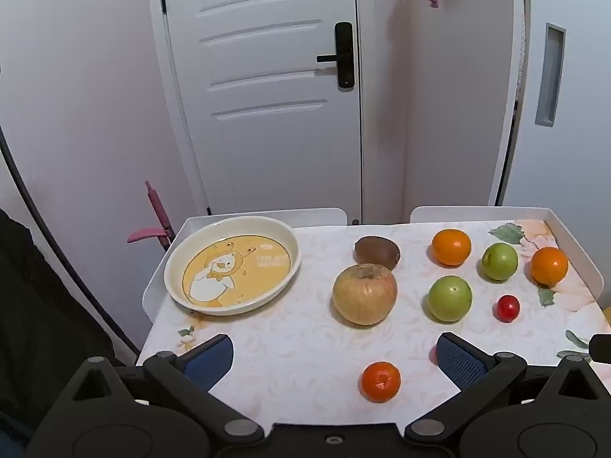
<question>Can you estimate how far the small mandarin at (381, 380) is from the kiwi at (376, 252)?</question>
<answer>about 19.1 centimetres</answer>
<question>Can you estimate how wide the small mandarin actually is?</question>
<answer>about 4.1 centimetres</answer>
